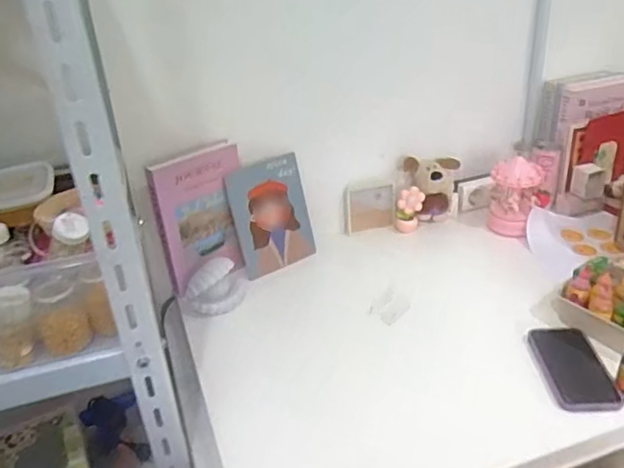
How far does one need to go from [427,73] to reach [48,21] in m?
0.81

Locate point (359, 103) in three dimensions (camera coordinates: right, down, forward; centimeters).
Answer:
(9.3, -25.6, 113.5)

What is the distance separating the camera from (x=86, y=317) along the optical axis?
0.64m

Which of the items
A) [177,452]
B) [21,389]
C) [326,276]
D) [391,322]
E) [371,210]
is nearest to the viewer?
[21,389]

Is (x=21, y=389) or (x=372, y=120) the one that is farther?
(x=372, y=120)

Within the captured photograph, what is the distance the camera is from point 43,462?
0.84 metres

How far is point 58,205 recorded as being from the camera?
0.77 meters

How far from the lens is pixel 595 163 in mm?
1131

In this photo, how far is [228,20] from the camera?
3.247ft

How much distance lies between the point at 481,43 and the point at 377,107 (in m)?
0.23

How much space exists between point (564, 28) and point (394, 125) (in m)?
0.54

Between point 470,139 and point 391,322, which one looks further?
point 470,139

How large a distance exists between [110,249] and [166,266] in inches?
17.94

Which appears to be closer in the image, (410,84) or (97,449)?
(97,449)

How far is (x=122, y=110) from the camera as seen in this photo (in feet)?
2.96

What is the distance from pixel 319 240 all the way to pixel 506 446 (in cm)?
51.8

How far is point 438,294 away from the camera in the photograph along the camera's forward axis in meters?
0.96

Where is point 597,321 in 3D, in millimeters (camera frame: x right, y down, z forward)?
(404, 124, 832)

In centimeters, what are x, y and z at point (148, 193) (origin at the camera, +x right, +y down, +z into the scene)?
(-27.4, -6.8, 95.9)

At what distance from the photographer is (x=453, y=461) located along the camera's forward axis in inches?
28.83

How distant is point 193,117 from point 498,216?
593 millimetres

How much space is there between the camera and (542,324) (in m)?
0.86

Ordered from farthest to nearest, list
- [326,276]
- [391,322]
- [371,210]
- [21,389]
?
[371,210] > [326,276] > [391,322] > [21,389]
